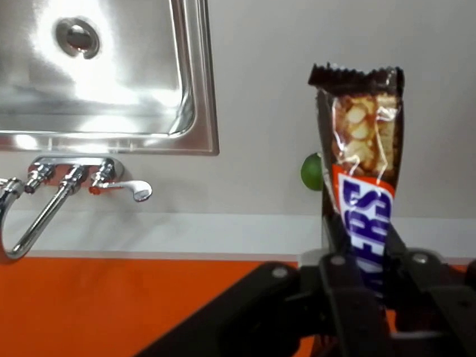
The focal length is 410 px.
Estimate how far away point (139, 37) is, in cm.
67.4
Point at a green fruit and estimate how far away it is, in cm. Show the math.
Location: (312, 169)
Edges: (310, 155), (312, 189)
Apparent size = √((312 − 310)² + (189 − 155)²) = 34 px
Physical size ≈ 5.6 cm
Depth = focal length × physical size ÷ apparent size = 410 × 5.6 ÷ 34 = 67.5 cm
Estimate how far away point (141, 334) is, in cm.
57.3
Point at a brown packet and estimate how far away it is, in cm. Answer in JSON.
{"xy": [361, 155], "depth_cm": 14.1}
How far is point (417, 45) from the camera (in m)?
0.573
